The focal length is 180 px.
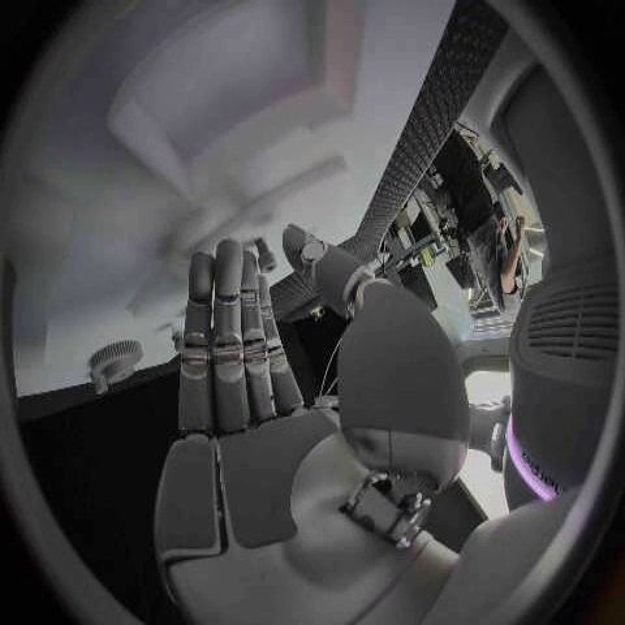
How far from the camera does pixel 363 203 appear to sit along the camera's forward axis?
17.2cm

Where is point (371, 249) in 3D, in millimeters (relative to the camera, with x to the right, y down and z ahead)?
(169, -134, 438)

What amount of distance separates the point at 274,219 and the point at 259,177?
3.7 centimetres

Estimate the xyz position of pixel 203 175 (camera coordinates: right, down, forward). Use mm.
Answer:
(-45, -47, 58)

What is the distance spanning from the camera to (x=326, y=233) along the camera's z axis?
0.624 ft

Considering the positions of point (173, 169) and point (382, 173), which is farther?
point (382, 173)

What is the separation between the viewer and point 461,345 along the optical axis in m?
2.645

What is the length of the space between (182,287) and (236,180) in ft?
0.279

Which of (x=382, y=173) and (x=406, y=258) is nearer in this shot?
(x=382, y=173)

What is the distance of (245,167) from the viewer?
67mm

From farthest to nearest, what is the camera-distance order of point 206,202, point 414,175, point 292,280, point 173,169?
1. point 292,280
2. point 414,175
3. point 206,202
4. point 173,169

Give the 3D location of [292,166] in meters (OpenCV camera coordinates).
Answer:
(-0.009, -0.063, 0.081)

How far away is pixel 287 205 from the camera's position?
4.26 inches

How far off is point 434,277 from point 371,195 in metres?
3.239

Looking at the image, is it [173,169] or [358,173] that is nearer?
[173,169]

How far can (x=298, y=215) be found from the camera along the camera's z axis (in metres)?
0.127

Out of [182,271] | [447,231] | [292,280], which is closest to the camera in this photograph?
[182,271]

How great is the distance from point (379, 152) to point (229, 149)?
10.7 cm

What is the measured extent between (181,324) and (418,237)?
1.634 metres

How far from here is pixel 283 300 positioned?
1.296 ft

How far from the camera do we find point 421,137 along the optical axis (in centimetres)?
10.6

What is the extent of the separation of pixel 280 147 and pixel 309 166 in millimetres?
25

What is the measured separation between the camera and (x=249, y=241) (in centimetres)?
12.1
